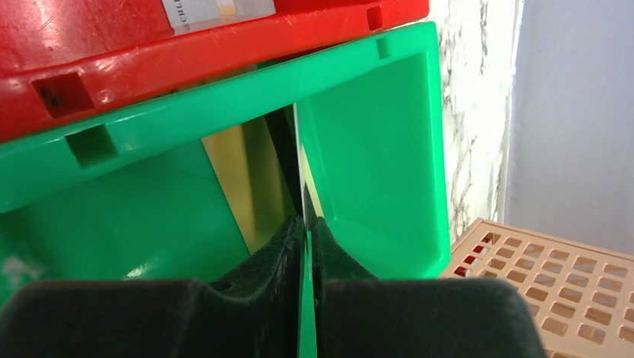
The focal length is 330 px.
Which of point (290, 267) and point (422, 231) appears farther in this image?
point (422, 231)

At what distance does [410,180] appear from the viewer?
155 mm

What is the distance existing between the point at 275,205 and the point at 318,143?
1.73 inches

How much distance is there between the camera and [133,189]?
13.6 cm

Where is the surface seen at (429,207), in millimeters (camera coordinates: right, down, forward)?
(53, 13, 153)

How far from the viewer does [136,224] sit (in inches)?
5.48

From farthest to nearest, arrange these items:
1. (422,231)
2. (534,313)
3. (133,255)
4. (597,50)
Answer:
1. (597,50)
2. (534,313)
3. (422,231)
4. (133,255)

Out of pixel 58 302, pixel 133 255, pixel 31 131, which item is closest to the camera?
pixel 58 302

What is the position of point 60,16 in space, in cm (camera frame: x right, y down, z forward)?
(-8.9, -5.6, 11.3)

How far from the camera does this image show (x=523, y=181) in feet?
1.43

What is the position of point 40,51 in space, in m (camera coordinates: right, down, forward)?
(-0.094, -0.043, 0.111)

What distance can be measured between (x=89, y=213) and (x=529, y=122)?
0.47 m

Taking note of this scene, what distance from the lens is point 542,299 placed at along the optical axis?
0.27 metres

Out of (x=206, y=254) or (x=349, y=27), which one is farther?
(x=206, y=254)

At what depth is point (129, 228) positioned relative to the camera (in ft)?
0.45

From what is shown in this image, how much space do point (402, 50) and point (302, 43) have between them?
0.04m

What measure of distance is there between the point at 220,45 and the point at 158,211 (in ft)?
0.31

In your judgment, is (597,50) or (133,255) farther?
(597,50)

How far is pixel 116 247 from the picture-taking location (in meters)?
0.14

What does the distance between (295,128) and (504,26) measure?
31.0 cm

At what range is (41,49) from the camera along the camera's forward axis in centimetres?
11.1

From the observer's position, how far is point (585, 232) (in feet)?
1.29
